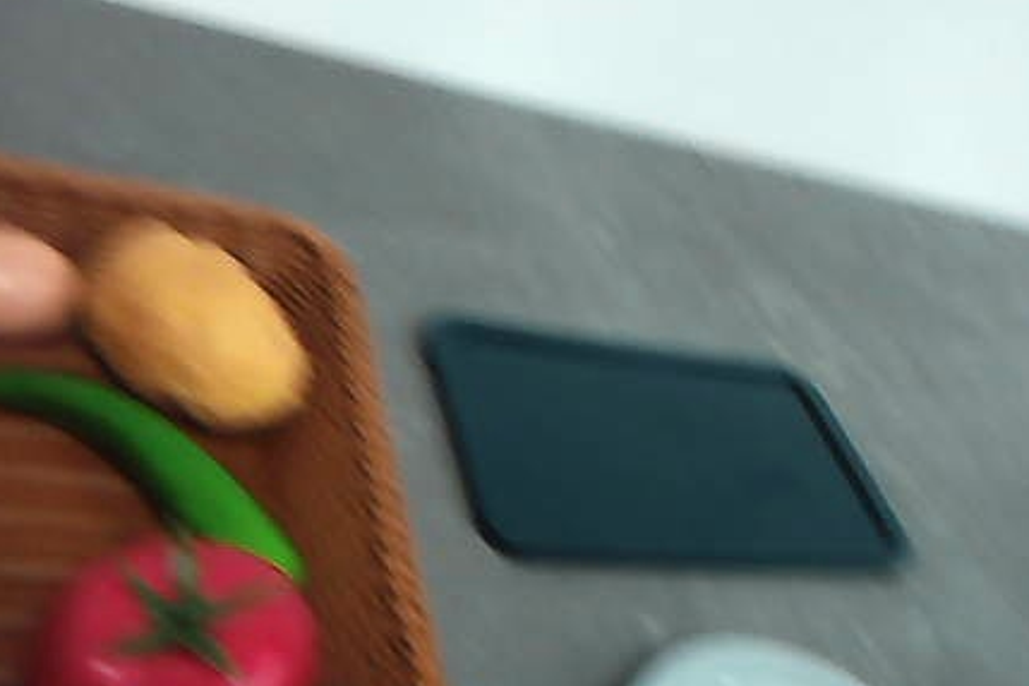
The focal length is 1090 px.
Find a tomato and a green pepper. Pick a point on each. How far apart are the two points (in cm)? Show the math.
Tomato: pixel (178, 648), depth ≈ 30.0 cm
Green pepper: pixel (188, 485), depth ≈ 38.7 cm
Gap in the image plane ≈ 5.0 cm
Depth gap = 38.7 - 30.0 = 8.7 cm
Distance = √(gap in the image plane² + depth gap²) = √(5.0² + 8.7²) = 10.0 cm
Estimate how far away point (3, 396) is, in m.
0.405
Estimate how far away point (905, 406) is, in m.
0.737
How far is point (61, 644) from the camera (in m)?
0.296
